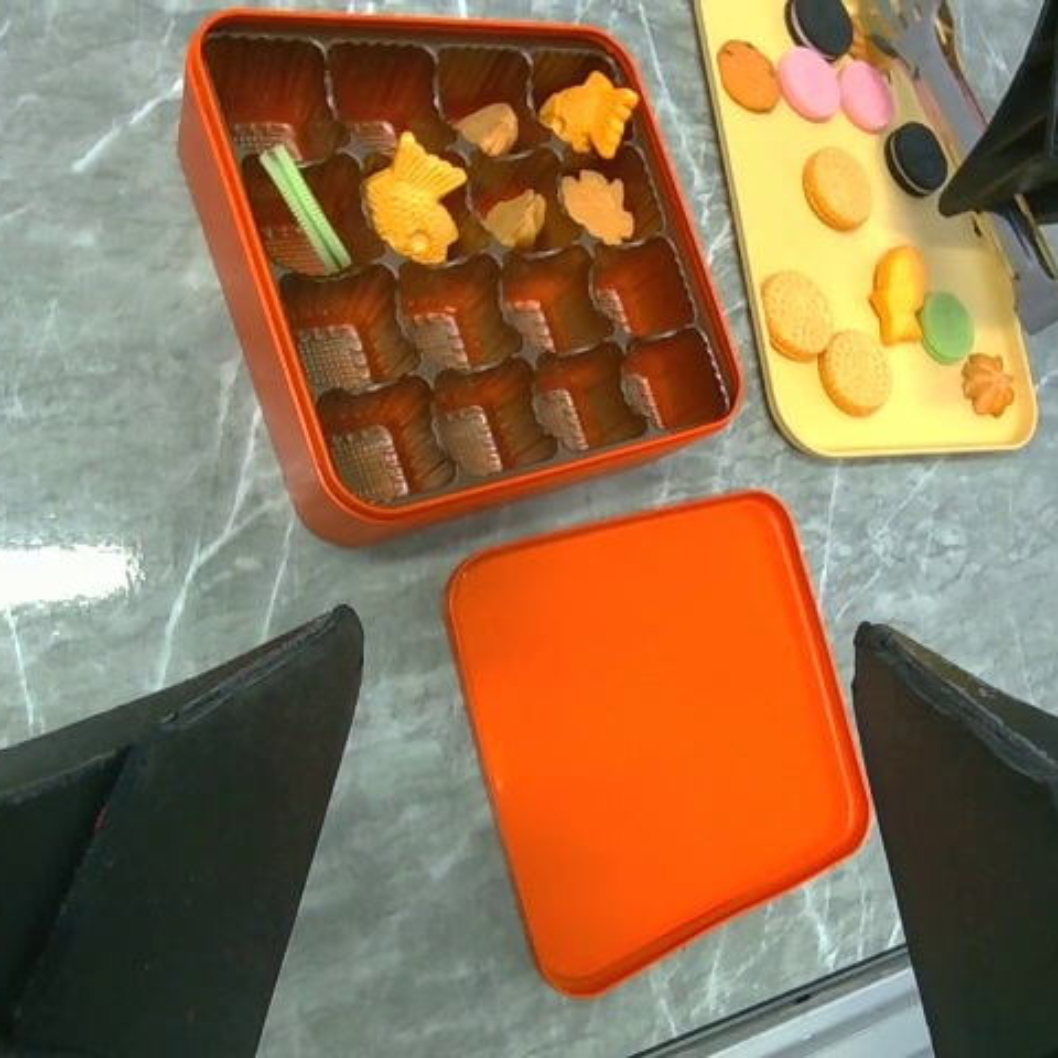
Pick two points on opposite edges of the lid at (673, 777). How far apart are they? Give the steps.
True span: about 18.5 cm
Edge pixels: (607, 523), (713, 926)
Span in the image = sqrt((713 - 607)^2 + (926 - 523)^2) = 417 px
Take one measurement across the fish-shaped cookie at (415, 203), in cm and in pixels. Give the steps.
True span: about 3.8 cm
Edge pixels: (388, 243), (445, 161)
Span in the image = sqrt((445 - 388)^2 + (243 - 161)^2) = 100 px
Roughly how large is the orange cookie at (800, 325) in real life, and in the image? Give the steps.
True span: about 5.0 cm
Edge pixels: (787, 273), (809, 360)
Span in the image = sqrt((809 - 787)^2 + (360 - 273)^2) = 90 px
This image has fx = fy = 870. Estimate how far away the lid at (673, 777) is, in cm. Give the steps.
Distance from the camera = focal length * true span / span in the image = 870 * 18.5 / 417 = 38.6 cm
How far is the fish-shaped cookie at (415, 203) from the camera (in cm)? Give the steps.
Distance from the camera = focal length * true span / span in the image = 870 * 3.8 / 100 = 33.1 cm
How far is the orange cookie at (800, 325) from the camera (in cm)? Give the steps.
Distance from the camera = focal length * true span / span in the image = 870 * 5.0 / 90 = 48.3 cm
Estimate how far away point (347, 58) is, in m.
0.320
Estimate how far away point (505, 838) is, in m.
0.345
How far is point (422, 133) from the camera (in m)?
0.352
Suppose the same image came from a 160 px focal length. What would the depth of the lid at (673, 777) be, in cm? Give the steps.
Distance from the camera = focal length * true span / span in the image = 160 * 18.5 / 417 = 7.1 cm
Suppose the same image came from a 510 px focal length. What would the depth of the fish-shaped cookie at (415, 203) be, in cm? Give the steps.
Distance from the camera = focal length * true span / span in the image = 510 * 3.8 / 100 = 19.4 cm
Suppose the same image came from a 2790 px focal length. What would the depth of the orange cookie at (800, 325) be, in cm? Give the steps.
Distance from the camera = focal length * true span / span in the image = 2790 * 5.0 / 90 = 155.0 cm
